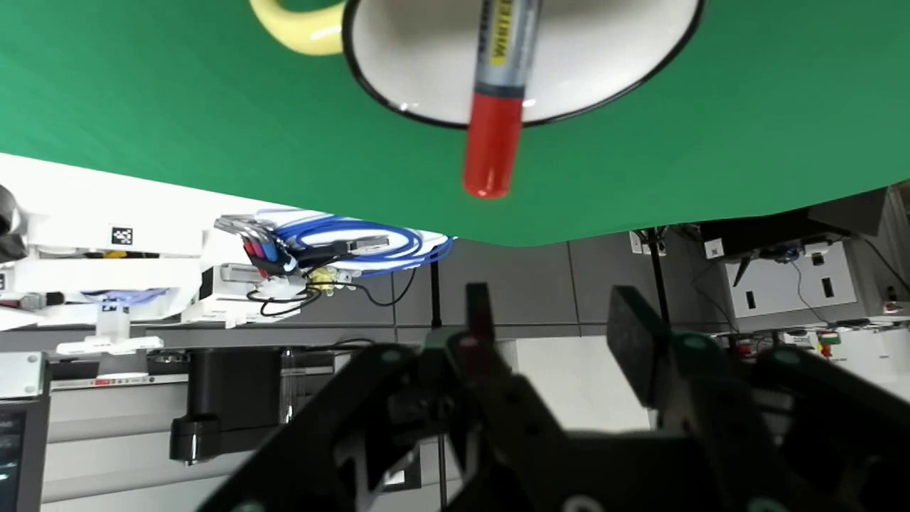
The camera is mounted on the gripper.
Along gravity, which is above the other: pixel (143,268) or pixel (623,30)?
pixel (623,30)
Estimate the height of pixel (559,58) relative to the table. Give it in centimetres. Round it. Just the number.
7
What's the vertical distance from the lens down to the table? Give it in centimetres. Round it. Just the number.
17
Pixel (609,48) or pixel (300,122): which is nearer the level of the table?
pixel (300,122)
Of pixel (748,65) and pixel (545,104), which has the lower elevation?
pixel (748,65)
